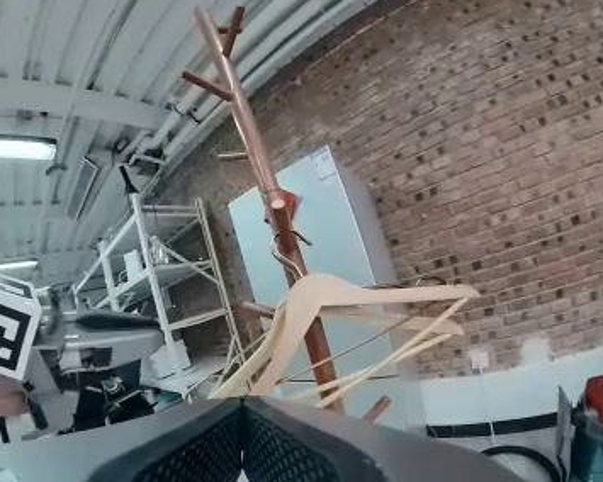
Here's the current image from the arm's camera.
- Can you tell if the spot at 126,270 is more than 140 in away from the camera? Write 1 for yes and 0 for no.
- 0
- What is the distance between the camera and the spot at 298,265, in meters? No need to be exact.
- Seen from the camera, the spot at 298,265 lies at a depth of 0.36 m.
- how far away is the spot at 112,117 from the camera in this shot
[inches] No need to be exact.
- The camera is separated from the spot at 112,117 by 63 in.
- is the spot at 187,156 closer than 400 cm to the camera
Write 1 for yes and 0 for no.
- 1
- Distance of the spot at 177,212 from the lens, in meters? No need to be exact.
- The spot at 177,212 lies at roughly 1.96 m from the camera.
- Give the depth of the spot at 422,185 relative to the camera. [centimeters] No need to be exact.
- The camera sees the spot at 422,185 at a depth of 131 cm.
